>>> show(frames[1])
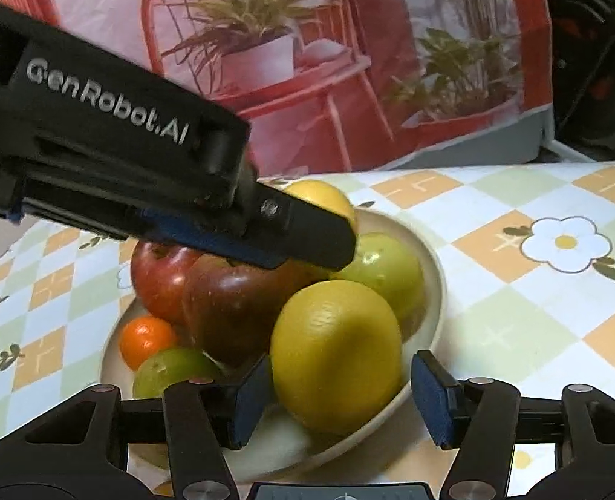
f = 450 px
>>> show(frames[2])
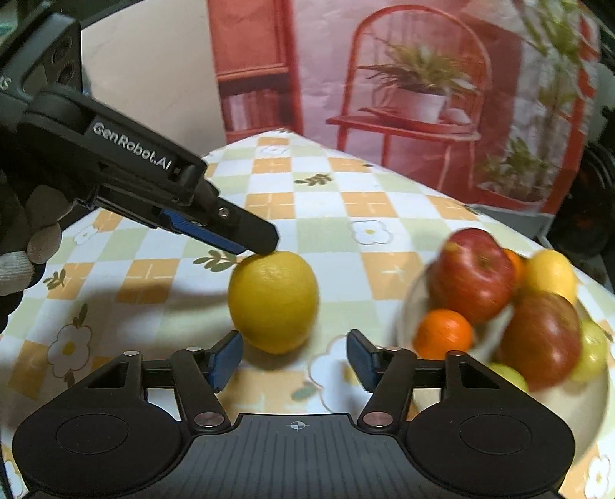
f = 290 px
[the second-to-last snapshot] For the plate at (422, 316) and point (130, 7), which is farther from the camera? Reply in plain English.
That's point (130, 7).
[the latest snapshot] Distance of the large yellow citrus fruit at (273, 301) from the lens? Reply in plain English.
14.6 cm or so.
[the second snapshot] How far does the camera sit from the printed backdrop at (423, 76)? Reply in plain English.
Around 56.0 cm.
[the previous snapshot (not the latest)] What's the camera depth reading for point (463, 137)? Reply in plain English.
I'd say 102.1 cm.
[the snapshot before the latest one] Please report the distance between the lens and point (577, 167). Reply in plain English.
Depth: 30.3 cm.
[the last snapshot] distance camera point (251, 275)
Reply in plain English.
15.2 cm from the camera.
